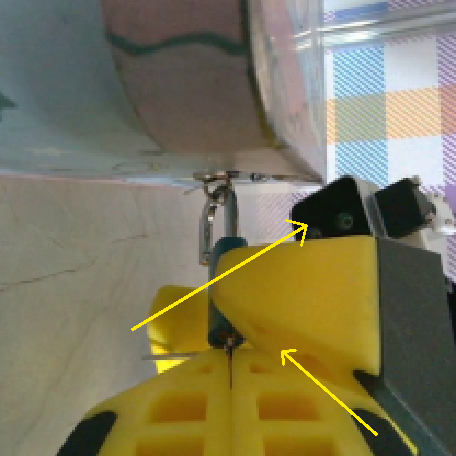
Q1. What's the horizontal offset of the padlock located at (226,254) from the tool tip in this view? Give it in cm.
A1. 0.1 centimetres left

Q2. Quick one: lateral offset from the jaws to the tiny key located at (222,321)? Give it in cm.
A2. 0.2 centimetres left

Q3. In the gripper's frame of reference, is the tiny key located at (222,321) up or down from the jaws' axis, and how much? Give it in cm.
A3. 1.2 centimetres up

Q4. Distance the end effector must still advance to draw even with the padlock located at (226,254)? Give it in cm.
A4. 1.1 centimetres

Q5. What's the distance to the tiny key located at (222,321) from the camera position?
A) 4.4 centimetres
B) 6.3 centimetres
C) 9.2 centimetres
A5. C)

